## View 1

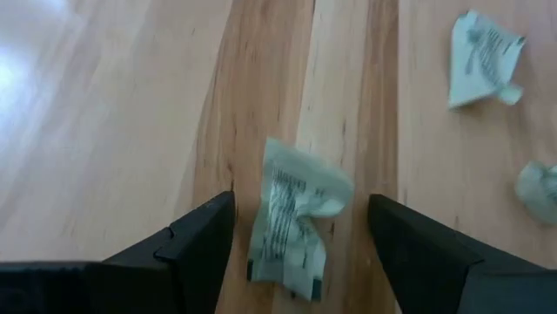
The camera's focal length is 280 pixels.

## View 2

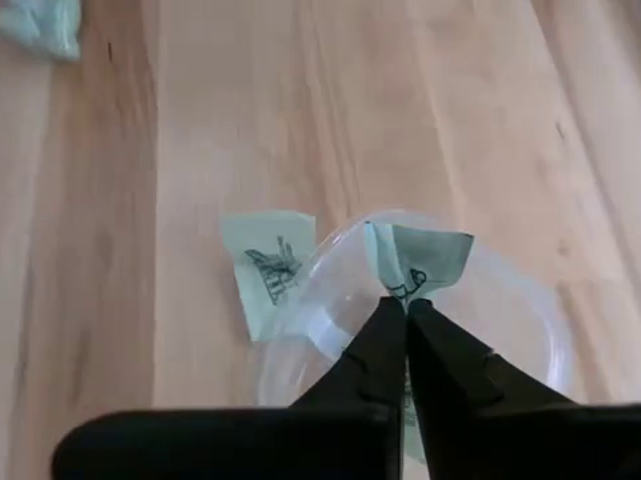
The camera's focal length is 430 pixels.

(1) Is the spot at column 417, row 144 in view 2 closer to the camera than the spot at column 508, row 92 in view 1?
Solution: no
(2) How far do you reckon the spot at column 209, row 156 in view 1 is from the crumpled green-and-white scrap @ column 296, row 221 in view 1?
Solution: around 5 cm
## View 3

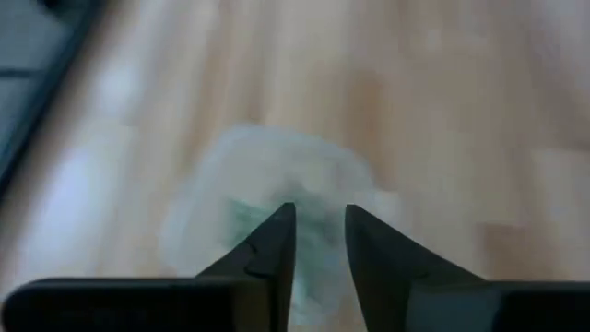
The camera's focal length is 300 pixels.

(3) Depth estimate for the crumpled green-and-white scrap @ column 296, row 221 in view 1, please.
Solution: around 10 cm
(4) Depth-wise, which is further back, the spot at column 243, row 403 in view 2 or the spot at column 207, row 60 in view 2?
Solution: the spot at column 207, row 60 in view 2
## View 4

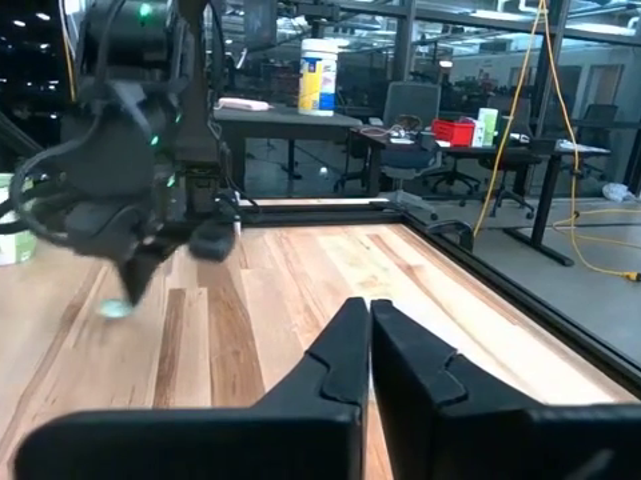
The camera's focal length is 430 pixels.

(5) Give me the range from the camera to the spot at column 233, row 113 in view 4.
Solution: around 137 cm
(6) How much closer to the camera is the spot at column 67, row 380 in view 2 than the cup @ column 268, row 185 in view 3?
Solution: 4 cm
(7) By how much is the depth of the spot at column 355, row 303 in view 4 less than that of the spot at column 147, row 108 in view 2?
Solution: 11 cm
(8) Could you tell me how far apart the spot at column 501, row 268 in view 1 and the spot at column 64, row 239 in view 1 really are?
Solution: around 14 cm
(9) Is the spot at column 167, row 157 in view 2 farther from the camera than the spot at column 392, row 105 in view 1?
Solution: yes
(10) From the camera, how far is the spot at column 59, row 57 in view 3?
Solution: around 28 cm
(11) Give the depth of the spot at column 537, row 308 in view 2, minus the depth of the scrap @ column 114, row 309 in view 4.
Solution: -28 cm
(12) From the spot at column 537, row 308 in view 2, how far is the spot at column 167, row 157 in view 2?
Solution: around 18 cm
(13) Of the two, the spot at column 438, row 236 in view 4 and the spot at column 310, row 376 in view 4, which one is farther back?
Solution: the spot at column 438, row 236 in view 4
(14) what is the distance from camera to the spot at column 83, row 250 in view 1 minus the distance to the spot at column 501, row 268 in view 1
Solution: around 5 cm
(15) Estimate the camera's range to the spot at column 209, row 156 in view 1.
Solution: around 12 cm
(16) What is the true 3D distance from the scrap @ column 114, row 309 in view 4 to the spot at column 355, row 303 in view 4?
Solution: around 44 cm
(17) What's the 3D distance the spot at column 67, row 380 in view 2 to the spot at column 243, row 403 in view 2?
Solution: around 6 cm
